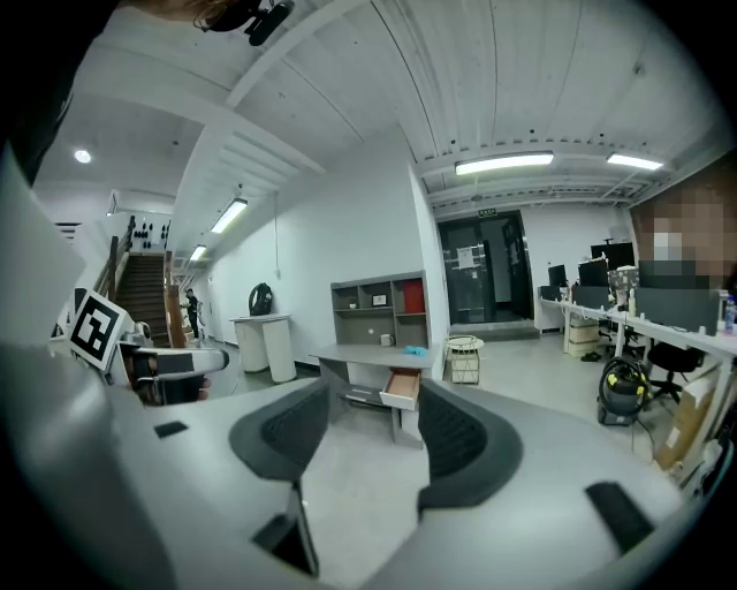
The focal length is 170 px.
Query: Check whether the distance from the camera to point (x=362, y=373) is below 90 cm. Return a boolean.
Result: false
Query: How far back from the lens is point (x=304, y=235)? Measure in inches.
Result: 79.4 in
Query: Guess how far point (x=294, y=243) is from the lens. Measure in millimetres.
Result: 2112 mm
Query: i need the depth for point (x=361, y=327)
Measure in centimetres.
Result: 169.1 cm
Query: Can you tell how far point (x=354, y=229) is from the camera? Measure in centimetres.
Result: 168.5 cm
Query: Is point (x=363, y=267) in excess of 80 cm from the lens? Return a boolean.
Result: true
